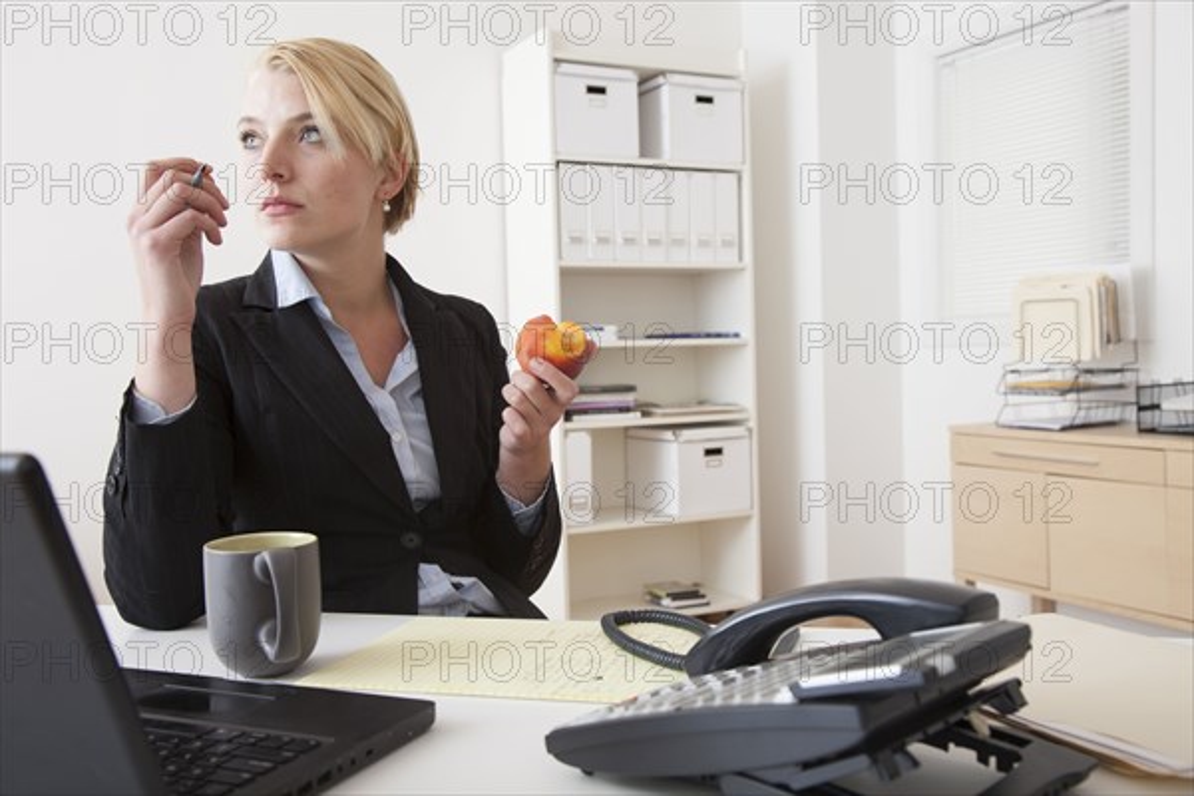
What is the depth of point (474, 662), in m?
0.951
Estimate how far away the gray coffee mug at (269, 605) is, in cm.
90.3
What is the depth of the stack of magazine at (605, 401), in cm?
346.3
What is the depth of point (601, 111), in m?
3.340
